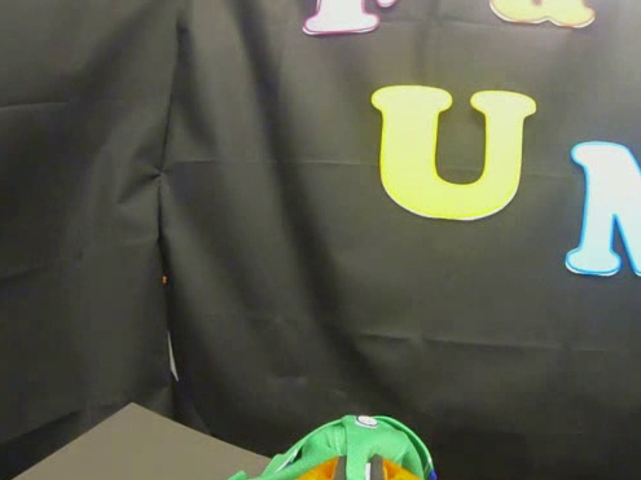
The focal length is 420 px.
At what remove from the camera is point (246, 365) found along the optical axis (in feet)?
3.200

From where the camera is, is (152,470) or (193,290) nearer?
(152,470)

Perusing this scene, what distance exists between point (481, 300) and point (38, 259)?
906mm

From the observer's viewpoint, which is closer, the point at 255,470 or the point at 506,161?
the point at 255,470

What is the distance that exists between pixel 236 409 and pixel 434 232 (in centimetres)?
70.1

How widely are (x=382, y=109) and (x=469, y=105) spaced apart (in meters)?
0.179

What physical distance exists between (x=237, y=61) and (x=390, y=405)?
98.0 centimetres

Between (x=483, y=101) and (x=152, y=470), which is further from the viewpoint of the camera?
(x=483, y=101)

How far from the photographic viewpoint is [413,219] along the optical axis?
852 mm

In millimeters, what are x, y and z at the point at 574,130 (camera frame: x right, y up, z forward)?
(493, 273, 716)

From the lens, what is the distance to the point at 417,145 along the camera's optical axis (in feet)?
2.750

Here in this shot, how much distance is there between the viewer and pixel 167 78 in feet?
2.965

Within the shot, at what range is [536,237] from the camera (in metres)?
0.762

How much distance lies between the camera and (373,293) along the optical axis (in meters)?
0.883

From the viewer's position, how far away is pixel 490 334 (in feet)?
2.619

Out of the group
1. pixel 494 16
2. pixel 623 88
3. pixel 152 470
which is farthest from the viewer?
pixel 494 16

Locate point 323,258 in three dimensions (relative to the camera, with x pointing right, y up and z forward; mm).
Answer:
(5, -44, 913)

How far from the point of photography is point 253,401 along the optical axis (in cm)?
98.1

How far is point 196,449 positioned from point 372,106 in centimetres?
78.1

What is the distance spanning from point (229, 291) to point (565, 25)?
1.030 meters

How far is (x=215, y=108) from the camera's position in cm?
90.8

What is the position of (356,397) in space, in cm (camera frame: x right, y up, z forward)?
(8.0, -42.4, 92.9)

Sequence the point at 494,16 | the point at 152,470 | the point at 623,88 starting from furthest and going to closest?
the point at 494,16, the point at 623,88, the point at 152,470
